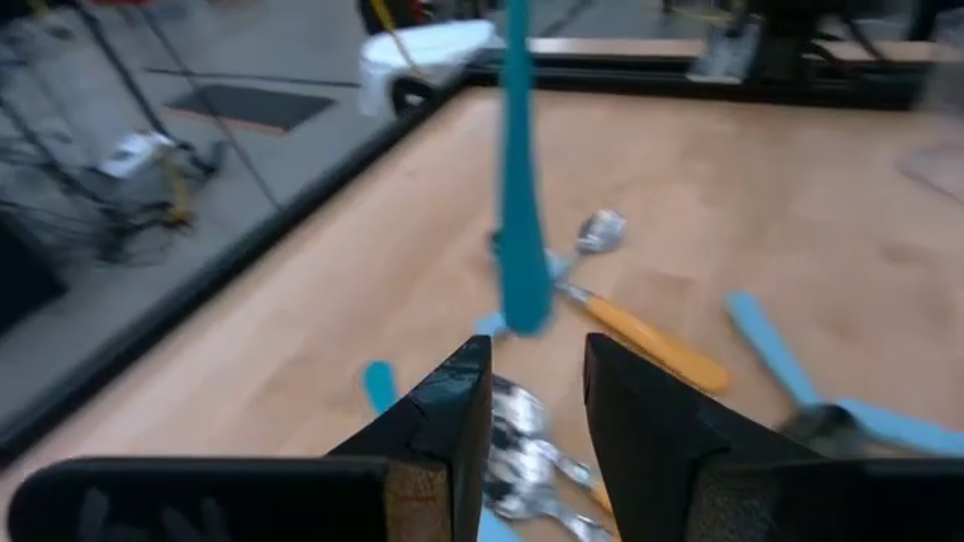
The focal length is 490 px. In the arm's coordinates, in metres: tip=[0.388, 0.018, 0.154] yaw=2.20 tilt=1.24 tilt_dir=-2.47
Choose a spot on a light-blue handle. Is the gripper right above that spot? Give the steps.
Light-blue handle: pixel (747, 315)
Where the gripper would land: below the picture
Gap right in the picture: about 0.134 m
Gap up in the picture: about 0.143 m
Picture right, in the arm's axes = (cos(yaw), sin(yaw)) = (cos(2.20), sin(2.20)) = (-0.589, 0.808)
Picture up, in the arm's axes = (-sin(yaw), cos(yaw)) = (-0.808, -0.589)
Move = gap right * picture right + gap up * picture up = 0.134 * (-0.589, 0.808) + 0.143 * (-0.808, -0.589) = (-0.194, 0.024) m
Goal = tip + move = (0.388, 0.018) + (-0.194, 0.024) = (0.194, 0.042) m
Length of the move = sqrt((-0.194)^2 + 0.024^2) = 0.195 m
Lined up (within 0.02 m)? 0.195 >= 0.02, so no
